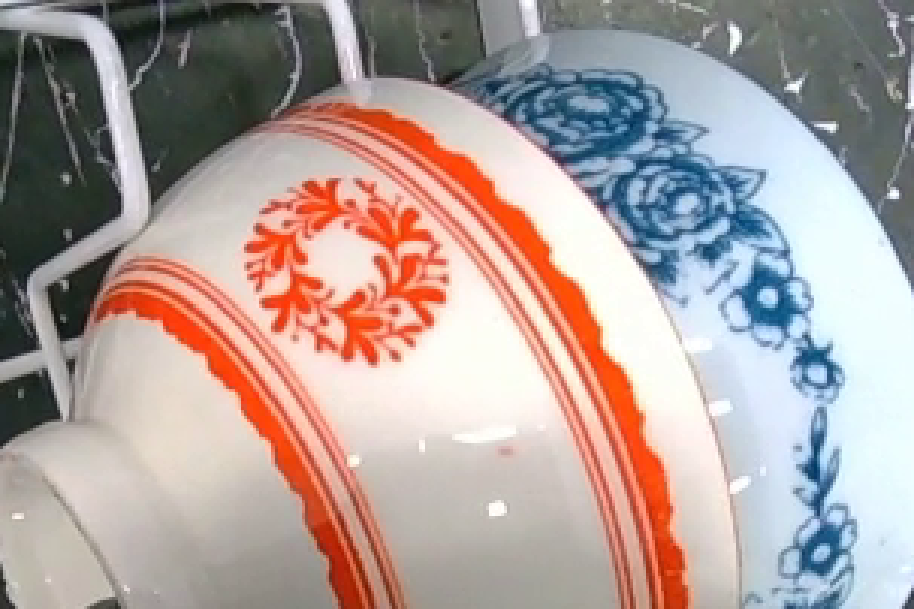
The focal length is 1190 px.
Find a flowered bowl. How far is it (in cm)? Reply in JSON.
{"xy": [761, 245], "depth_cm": 14.6}
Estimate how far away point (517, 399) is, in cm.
12.5
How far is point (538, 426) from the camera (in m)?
0.125
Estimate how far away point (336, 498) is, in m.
0.125
